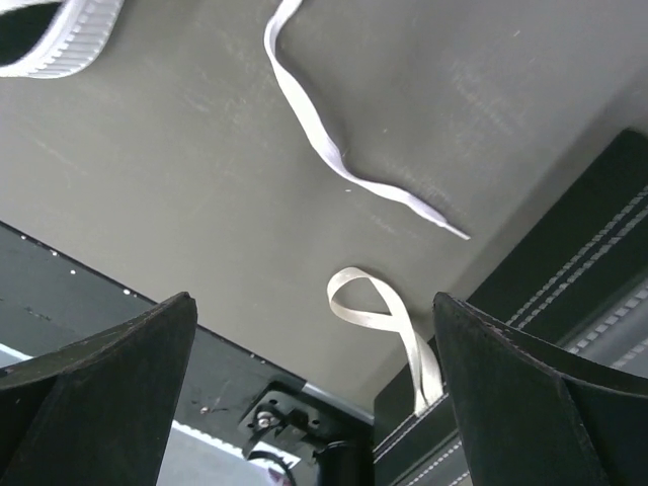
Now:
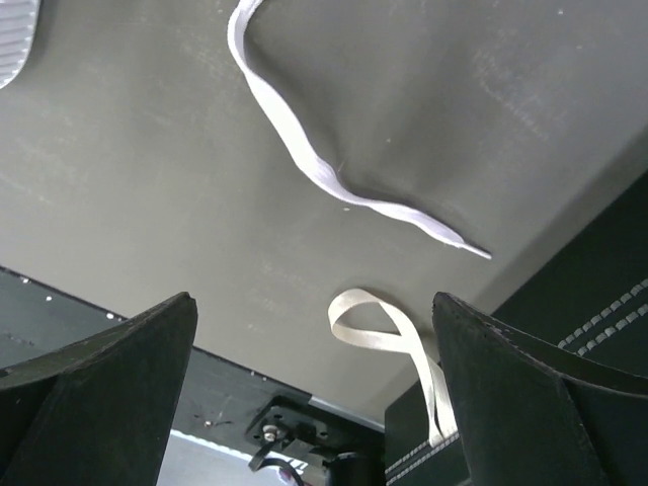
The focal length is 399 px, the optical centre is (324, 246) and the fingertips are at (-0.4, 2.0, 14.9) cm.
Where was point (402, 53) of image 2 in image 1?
[397, 58]
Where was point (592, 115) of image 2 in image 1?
[545, 116]
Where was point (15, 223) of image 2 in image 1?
[57, 197]
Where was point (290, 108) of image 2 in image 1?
[309, 99]
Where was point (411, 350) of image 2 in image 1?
[400, 329]
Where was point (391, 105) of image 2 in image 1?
[388, 101]
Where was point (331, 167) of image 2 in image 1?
[338, 150]
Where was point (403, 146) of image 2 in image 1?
[397, 136]
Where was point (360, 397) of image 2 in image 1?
[352, 382]
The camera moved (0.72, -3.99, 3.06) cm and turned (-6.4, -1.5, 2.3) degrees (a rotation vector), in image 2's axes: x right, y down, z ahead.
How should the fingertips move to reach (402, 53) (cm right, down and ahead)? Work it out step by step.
Same point in image 1: (397, 58)
Lens distortion: small
With the camera's turn undone = (397, 58) rotated by (6.4, 1.5, -2.3) degrees = (404, -4)
Shift in y = -4 - 53 = -57 px
Pixels from centre = -4 - 246 = -250 px
Depth = (focal length × move down - pixels from centre × move ahead) / shift = (399 × (-3.99) - (-250) × 3.06) / (-57) = (-1592.01 - (-765)) / (-57) = -827.01 / (-57) = 14.5 cm
Right of the camera = (x - centre x) × depth / focal length = (402 - 324) × 14.5 / 399 = 2.8 cm
Down from the camera = (y - centre y) × depth / focal length = (53 - 246) × 14.5 / 399 = -7.0 cm
From the fingertips = (right, down, depth) - fingertips = (2.8, -7.0, 14.5) - (-0.4, 2.0, 14.9) = (3.2, -9.0, -0.4) cm
If I closed now, would that point be between the fingertips? no
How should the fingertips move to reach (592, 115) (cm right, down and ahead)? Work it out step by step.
Same point in image 1: (545, 116)
Lens distortion: small
With the camera's turn undone = (545, 116) rotated by (6.4, 1.5, -2.3) degrees = (563, 52)
Shift in y = 52 - 115 = -63 px
Pixels from centre = 52 - 246 = -194 px
Depth = (focal length × move down - pixels from centre × move ahead) / shift = (399 × (-3.99) - (-194) × 3.06) / (-63) = (-1592.01 - (-593.64)) / (-63) = -998.37 / (-63) = 15.8 cm
Right of the camera ≈ 10.8 cm
Down from the camera ≈ -5.3 cm
From the fingertips = (right, down, depth) - fingertips = (10.8, -5.3, 15.8) - (-0.4, 2.0, 14.9) = (11.2, -7.3, 0.9) cm
If I closed now, would that point be between the fingertips? no
